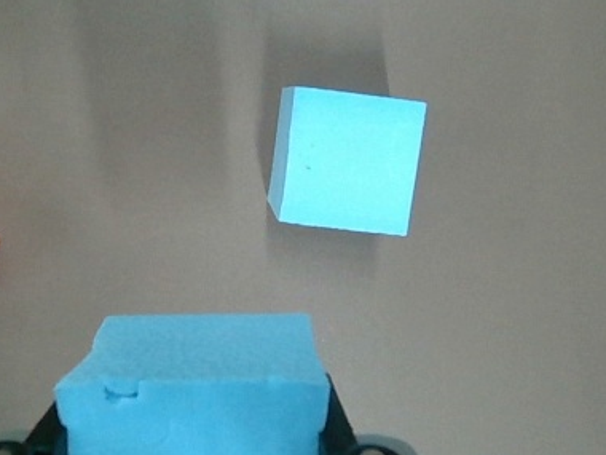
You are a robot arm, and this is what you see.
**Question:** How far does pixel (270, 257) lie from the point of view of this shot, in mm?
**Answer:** Roughly 346 mm.

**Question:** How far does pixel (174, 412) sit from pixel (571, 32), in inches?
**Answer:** Roughly 12.2 in.

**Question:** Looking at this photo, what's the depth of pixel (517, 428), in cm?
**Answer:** Roughly 38.6 cm.

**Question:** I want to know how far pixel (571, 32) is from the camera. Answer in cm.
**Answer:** Roughly 34.2 cm.

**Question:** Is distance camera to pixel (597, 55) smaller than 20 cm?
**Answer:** No.

